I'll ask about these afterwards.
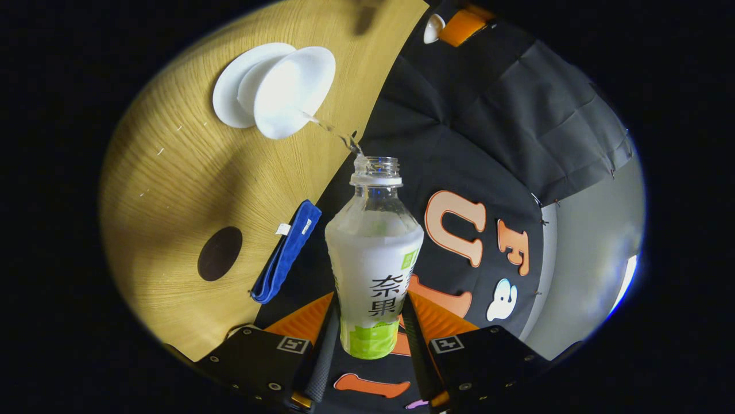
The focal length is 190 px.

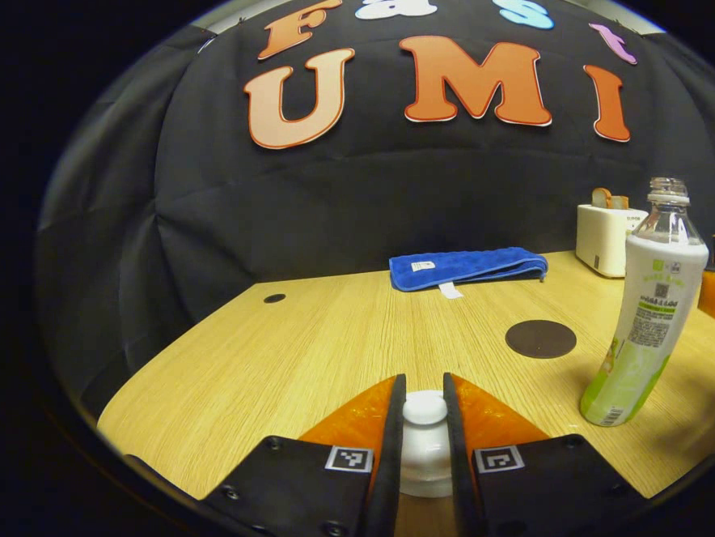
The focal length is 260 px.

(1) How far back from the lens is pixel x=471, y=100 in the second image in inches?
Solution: Approximately 17.8 inches
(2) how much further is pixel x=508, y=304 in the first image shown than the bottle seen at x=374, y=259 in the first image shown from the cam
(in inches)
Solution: Approximately 19.0 inches
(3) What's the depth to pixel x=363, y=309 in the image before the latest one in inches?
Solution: Approximately 3.8 inches
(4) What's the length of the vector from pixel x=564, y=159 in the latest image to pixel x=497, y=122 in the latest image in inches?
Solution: Approximately 7.8 inches
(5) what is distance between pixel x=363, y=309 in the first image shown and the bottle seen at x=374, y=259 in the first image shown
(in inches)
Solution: Approximately 1.8 inches
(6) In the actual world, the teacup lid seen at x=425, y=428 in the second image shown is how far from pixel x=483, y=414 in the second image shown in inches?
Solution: Approximately 1.1 inches
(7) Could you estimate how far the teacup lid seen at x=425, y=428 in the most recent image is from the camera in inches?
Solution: Approximately 3.7 inches
